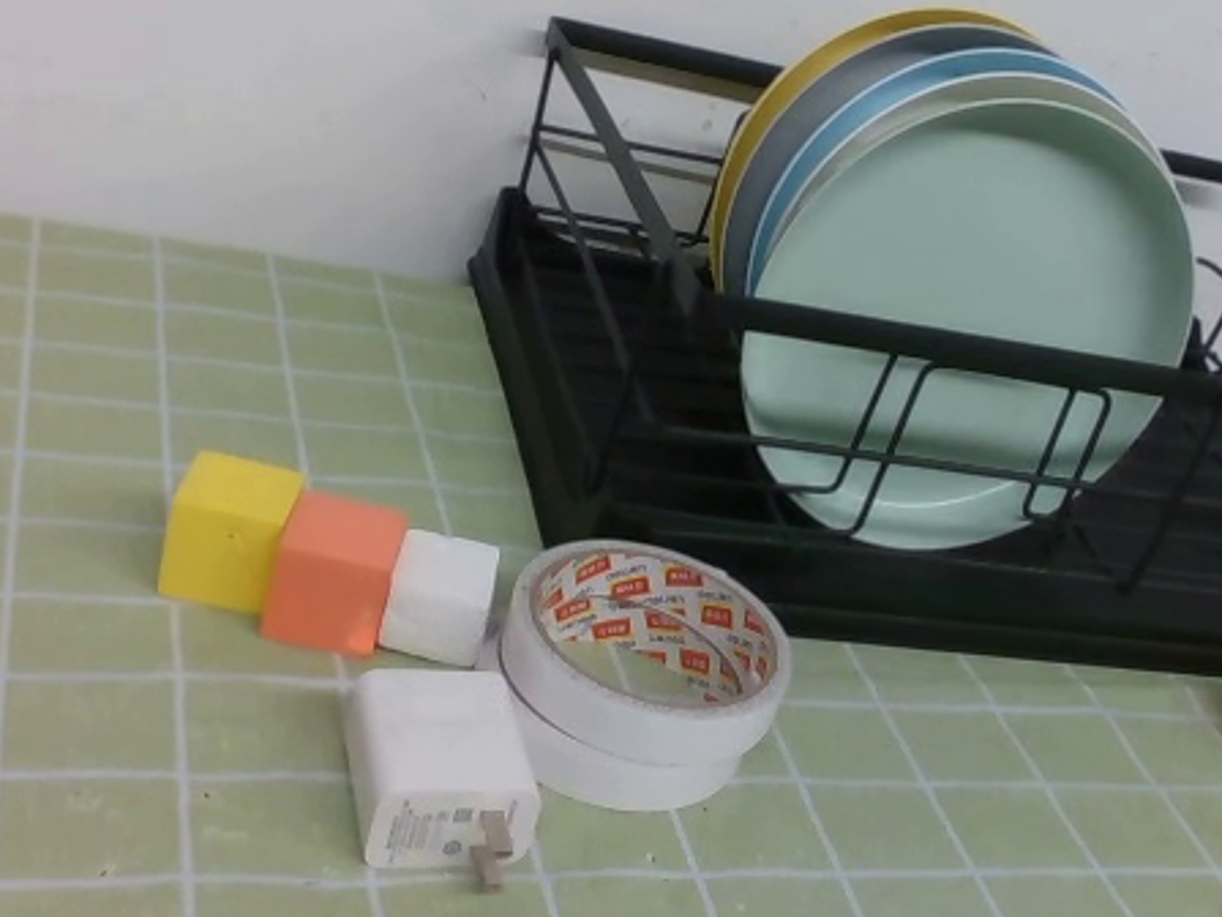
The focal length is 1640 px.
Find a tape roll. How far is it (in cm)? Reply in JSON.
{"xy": [604, 612], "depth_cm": 57.0}
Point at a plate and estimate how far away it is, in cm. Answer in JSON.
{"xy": [1010, 216], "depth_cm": 67.5}
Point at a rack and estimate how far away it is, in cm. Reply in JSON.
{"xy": [1220, 552], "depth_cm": 74.8}
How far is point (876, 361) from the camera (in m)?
0.663
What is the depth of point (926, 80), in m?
0.649
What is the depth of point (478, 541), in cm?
61.7
